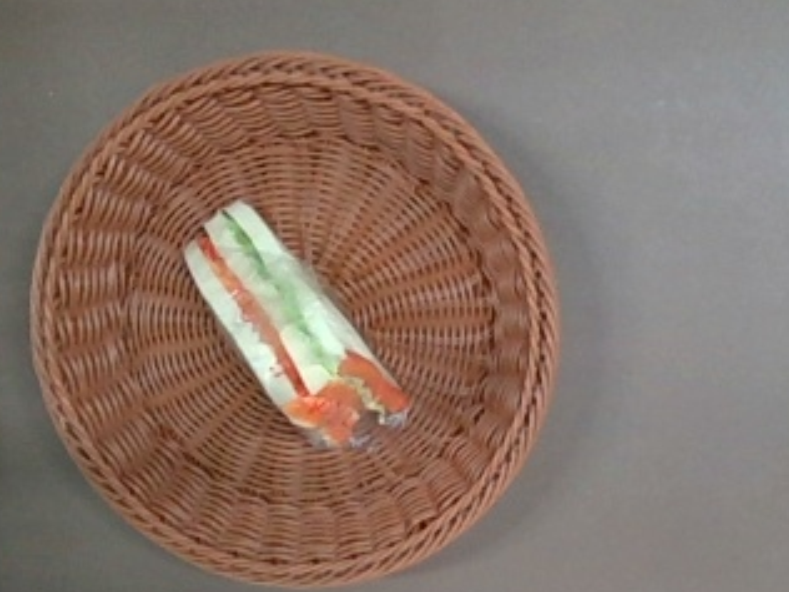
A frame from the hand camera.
Query: Could you tell me the width of the round reddish-brown wicker basket at (133, 453)?
Result: Maybe 29.2 centimeters.
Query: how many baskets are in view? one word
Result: One
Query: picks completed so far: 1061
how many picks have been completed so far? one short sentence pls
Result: 1061 picks have been completed so far.
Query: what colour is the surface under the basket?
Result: Plain grey
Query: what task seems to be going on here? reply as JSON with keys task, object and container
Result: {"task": "picking from or placing into a container", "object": "wrapped sandwich", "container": "wicker basket"}
